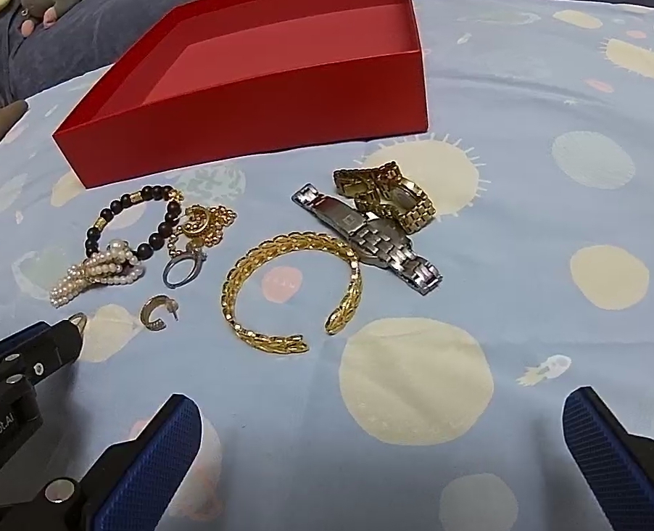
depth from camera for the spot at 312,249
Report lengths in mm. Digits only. 200
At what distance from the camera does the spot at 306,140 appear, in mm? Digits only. 247
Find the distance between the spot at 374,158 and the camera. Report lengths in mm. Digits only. 233
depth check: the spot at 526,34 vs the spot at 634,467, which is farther spot at 526,34
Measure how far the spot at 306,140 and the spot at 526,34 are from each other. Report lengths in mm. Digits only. 211
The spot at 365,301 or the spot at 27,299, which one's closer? spot at 365,301
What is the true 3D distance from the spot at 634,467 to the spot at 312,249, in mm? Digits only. 157
